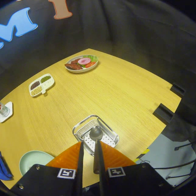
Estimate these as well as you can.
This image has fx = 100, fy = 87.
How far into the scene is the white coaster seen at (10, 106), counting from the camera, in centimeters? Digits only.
41
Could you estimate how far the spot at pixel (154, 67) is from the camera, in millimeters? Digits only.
517
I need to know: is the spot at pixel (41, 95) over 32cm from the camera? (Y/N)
Y
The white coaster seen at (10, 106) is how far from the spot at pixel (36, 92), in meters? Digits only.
0.20
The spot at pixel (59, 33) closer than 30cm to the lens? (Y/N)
N
